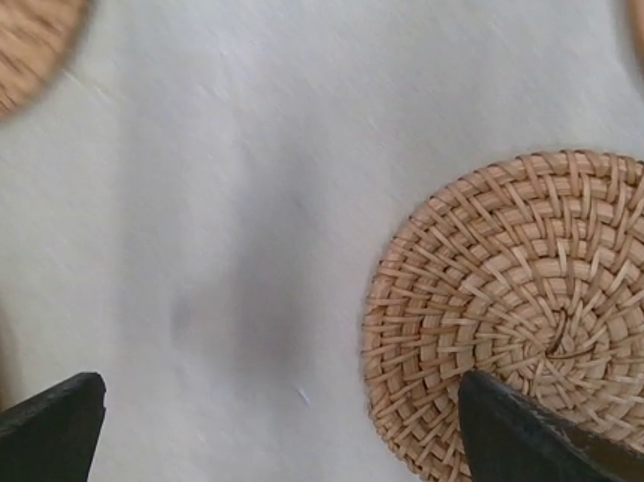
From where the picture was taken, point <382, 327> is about 15.5cm away.
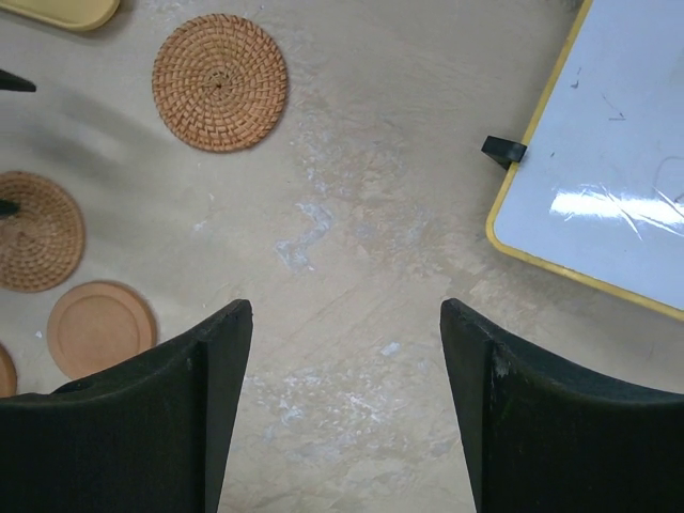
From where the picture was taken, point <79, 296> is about 34.4cm away.
